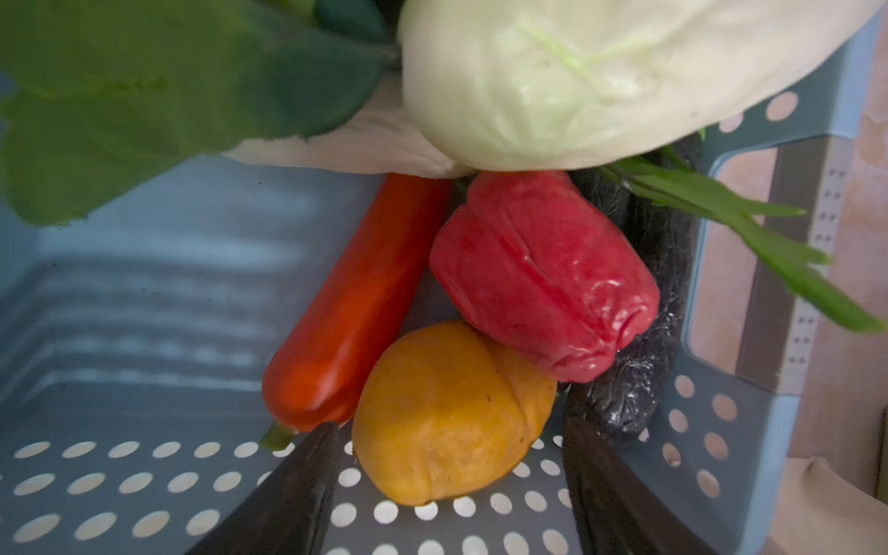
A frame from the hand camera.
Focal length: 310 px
the white cabbage at 600,72 / the yellow-orange fruit at 447,457 distance: 9.9 centimeters
the red pepper at 538,274 breadth: 6.5 centimeters
distance the orange-red carrot at 350,308 to the red pepper at 538,274: 7.2 centimeters
depth to the dark aubergine at 638,384: 12.8 centimeters
